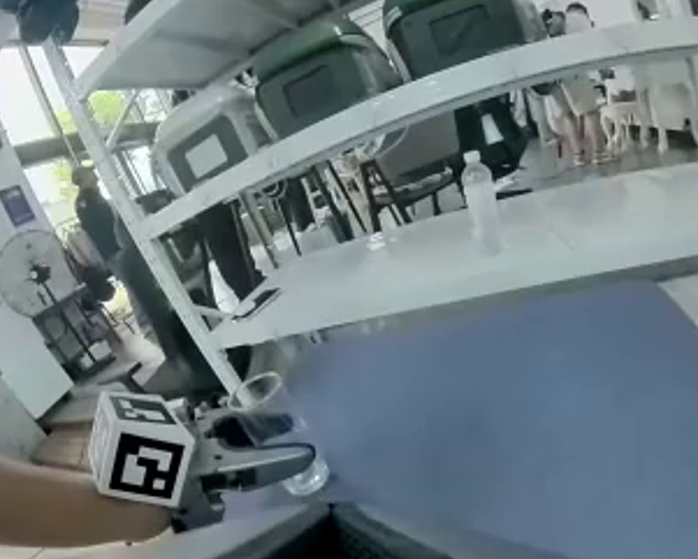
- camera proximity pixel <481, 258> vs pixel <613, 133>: pixel <481, 258>
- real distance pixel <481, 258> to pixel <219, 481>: 0.70 m
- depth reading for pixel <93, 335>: 3.18 m
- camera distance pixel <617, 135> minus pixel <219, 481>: 2.52 m
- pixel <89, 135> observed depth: 0.78 m
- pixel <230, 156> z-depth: 0.91 m
